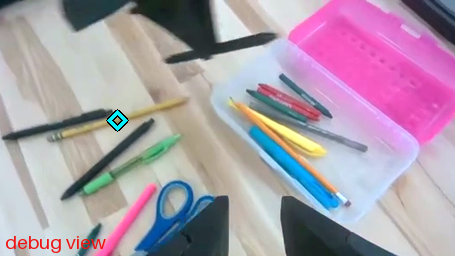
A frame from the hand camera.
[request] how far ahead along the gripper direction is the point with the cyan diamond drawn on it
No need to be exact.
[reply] about 0.27m
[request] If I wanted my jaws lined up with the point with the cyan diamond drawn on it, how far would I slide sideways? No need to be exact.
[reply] left 0.16m
